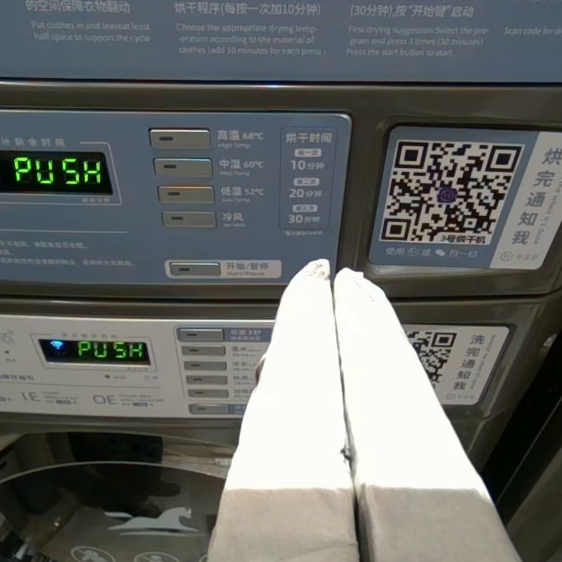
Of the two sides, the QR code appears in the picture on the right.
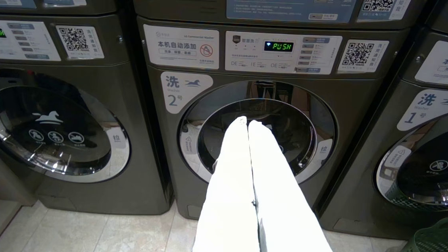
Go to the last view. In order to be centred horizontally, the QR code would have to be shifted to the right.
